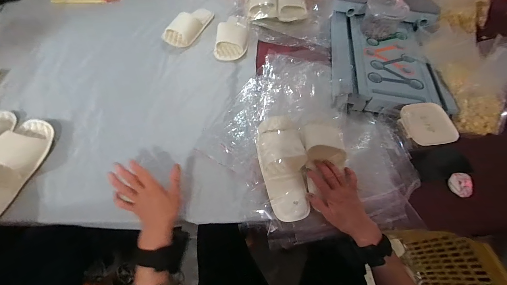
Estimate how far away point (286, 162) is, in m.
0.464
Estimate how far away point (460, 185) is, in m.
0.490
